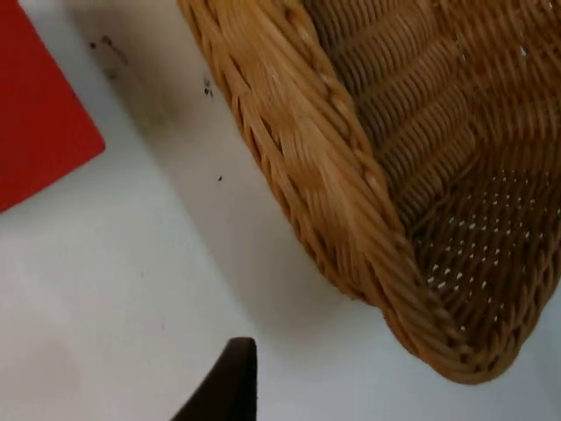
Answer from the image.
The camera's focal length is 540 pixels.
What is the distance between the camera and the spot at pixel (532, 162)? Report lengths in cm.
28.1 cm
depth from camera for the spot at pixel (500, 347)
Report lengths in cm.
19.2 cm
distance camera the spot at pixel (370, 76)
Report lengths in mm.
259 mm
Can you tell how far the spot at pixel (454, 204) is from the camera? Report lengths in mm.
276 mm
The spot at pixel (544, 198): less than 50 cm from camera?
yes
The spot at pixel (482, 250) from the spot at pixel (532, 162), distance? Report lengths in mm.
73 mm
